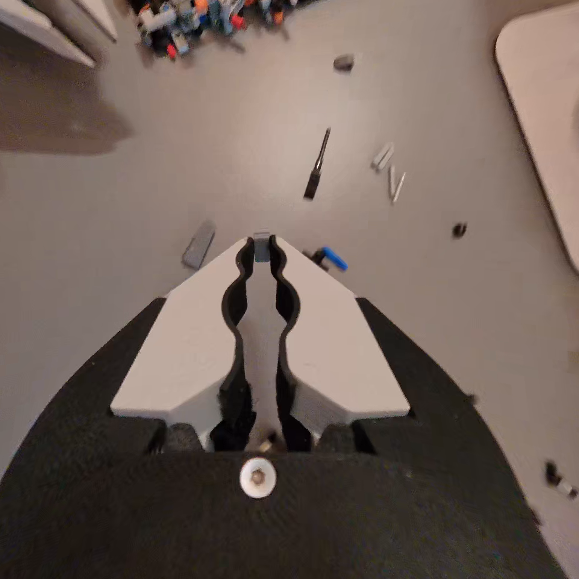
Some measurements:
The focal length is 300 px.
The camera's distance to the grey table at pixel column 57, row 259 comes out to 21cm.
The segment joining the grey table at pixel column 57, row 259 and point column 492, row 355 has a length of 34cm.
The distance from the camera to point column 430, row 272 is 24cm.
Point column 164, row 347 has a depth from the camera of 8cm.
